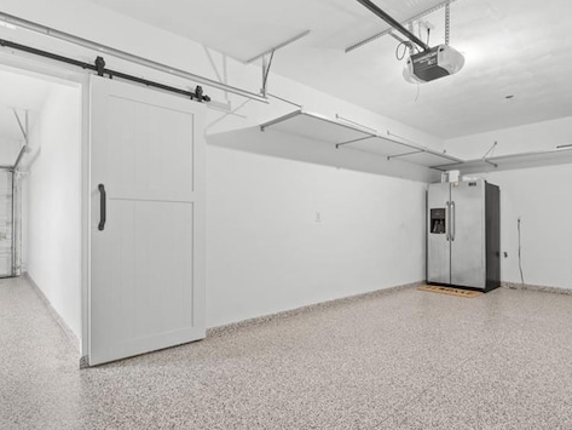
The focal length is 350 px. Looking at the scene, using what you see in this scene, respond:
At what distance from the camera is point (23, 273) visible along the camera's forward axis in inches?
305

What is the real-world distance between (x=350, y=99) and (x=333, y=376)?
367 cm

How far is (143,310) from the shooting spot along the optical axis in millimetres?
2987

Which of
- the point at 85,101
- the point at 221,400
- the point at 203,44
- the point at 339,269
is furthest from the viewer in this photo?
the point at 339,269

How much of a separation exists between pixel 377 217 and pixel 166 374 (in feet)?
12.6

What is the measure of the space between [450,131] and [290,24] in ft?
14.4

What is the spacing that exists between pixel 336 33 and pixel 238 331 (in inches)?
119

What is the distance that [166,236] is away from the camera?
10.3 feet

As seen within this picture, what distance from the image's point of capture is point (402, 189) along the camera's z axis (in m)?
5.93

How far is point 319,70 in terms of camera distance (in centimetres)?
396

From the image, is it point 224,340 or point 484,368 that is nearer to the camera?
point 484,368

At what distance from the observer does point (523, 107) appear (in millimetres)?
4937

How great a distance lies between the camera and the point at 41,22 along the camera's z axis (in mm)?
2612

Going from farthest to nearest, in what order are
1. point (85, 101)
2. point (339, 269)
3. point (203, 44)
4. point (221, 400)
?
point (339, 269) → point (203, 44) → point (85, 101) → point (221, 400)

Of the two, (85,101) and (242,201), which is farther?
(242,201)

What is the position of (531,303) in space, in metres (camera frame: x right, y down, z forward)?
(3.49, 1.25, 4.75)

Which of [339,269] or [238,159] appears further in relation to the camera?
[339,269]

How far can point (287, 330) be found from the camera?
364 centimetres

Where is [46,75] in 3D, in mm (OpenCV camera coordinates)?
(-1797, -1050, 2742)

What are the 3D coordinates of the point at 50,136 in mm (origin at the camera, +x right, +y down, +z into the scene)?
(-3028, -1014, 4684)

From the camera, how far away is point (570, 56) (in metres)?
3.44

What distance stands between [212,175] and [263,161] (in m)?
0.67

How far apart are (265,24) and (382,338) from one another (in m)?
3.07
